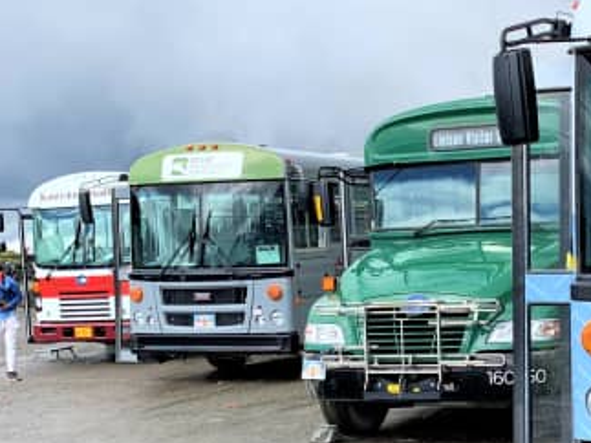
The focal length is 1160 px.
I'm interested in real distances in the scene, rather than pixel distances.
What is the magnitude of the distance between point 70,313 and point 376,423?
952 centimetres

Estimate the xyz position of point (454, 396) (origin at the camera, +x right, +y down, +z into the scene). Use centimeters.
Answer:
(128, 141, 925)

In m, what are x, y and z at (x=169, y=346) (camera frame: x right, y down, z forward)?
(-1.63, 1.65, 15.48)

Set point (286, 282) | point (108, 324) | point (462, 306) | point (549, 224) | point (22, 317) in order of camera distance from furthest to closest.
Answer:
point (22, 317)
point (108, 324)
point (286, 282)
point (462, 306)
point (549, 224)

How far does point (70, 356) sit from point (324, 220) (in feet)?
28.8

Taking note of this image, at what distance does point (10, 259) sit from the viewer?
144 ft

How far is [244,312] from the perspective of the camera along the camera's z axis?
49.5 ft

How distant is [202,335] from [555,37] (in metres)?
9.87

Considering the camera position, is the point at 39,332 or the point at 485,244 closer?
the point at 485,244

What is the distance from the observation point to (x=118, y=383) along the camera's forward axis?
16837 millimetres

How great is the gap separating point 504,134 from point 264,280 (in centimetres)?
947

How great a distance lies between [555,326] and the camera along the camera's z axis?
5972 millimetres

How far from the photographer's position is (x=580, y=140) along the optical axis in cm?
584

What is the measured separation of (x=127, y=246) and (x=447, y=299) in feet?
34.4

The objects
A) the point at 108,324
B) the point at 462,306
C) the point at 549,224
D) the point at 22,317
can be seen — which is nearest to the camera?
the point at 549,224

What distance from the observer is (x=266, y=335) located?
14.9 metres

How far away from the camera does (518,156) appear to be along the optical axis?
624cm

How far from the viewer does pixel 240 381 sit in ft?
53.4

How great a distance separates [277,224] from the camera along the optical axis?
1530 centimetres

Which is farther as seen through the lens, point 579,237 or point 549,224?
point 549,224

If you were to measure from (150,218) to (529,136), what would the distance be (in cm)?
1077

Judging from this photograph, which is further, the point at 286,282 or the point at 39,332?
the point at 39,332

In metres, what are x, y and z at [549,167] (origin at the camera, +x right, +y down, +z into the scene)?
(1.97, -0.42, 8.88)
